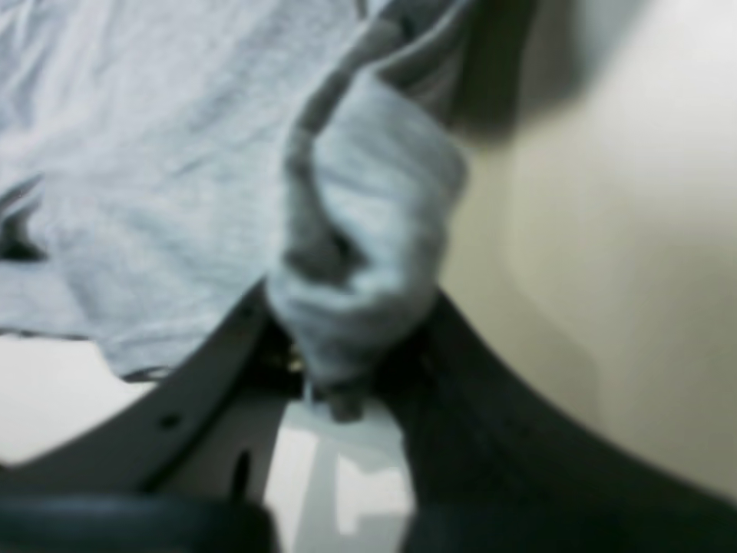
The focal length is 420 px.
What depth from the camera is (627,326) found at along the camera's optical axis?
144 mm

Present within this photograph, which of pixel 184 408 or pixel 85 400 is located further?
pixel 85 400

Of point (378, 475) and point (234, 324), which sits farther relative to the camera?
point (378, 475)

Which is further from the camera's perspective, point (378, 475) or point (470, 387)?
point (378, 475)

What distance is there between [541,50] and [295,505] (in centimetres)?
20.6

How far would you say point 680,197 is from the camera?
0.454 feet

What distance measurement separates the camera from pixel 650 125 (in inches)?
5.57

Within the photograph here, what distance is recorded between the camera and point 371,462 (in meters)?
0.170

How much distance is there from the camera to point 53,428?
256mm

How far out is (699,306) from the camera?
137 mm

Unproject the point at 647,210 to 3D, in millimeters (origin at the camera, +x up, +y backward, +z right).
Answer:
(21, -142, 90)

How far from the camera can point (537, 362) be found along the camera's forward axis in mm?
154

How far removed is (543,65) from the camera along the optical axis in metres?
0.153

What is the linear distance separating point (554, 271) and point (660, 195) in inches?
1.53

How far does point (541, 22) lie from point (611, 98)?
0.123ft

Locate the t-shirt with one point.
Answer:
[371,230]

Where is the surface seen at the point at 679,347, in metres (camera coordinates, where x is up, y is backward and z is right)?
(-0.022, -0.139, 0.098)
